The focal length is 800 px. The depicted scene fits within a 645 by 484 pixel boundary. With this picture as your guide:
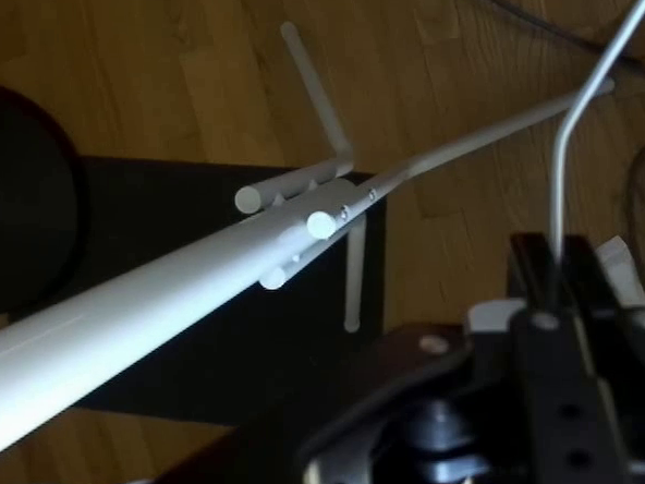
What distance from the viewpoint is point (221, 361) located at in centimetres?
121.3

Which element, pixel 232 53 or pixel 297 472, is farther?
pixel 232 53

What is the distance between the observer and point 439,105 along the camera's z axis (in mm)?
1034

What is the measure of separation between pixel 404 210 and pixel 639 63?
0.365 m

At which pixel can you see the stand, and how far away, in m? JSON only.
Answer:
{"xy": [69, 353], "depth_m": 0.320}

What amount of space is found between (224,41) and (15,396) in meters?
0.874

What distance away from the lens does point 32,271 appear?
4.060 ft

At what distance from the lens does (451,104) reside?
1029mm

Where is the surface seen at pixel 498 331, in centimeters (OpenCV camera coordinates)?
(2.9, 1.5, 13.1)

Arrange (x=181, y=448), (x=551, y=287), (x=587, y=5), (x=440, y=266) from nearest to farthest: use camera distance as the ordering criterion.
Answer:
(x=551, y=287), (x=587, y=5), (x=440, y=266), (x=181, y=448)

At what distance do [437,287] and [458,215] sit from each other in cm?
10.7

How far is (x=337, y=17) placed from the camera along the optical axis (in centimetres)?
104.8

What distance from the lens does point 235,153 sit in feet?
3.734

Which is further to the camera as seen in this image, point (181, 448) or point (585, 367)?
point (181, 448)

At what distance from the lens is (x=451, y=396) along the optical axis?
0.118 m

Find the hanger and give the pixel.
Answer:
(623, 29)

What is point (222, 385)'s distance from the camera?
122.3 cm

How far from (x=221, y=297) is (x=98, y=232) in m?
0.825

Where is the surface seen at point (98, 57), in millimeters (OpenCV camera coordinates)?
(-316, -265, 1168)
